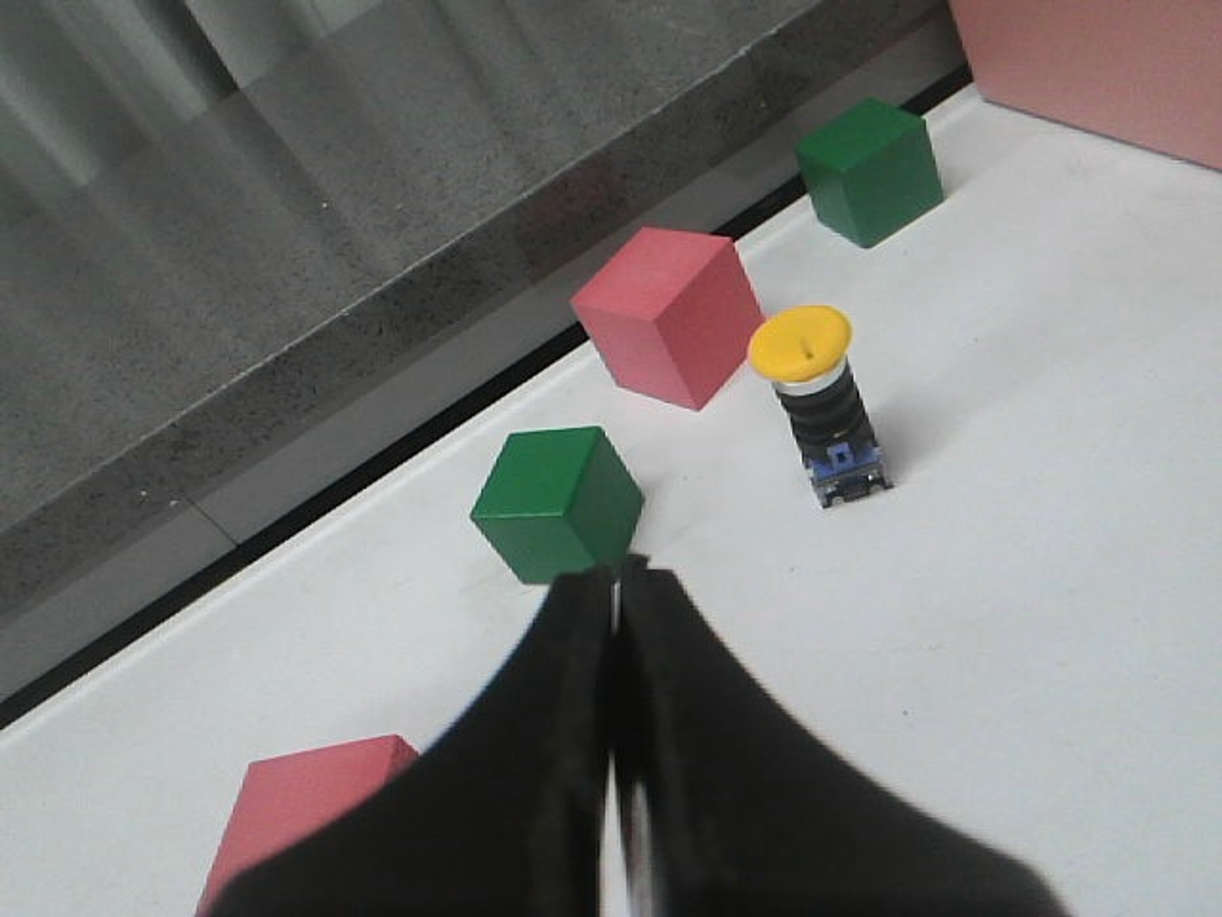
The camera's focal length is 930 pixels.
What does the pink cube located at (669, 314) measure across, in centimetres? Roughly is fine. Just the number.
9
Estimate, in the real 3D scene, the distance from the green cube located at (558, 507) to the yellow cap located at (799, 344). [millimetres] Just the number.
115
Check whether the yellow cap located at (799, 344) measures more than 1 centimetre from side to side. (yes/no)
Yes
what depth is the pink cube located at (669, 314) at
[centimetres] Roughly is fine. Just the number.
42
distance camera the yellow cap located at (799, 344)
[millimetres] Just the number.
334
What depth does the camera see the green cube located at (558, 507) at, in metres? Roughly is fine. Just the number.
0.37
